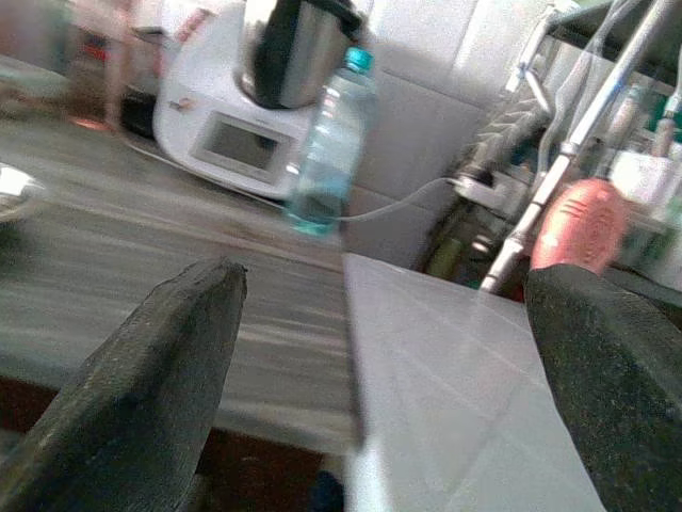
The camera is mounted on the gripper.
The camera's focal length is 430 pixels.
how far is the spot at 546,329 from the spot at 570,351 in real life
10 mm
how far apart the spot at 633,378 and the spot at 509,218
648 mm
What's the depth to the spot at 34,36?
771 mm
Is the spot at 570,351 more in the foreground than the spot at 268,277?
yes
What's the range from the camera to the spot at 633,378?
64 mm
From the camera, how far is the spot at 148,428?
59 mm
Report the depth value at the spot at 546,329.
90 mm
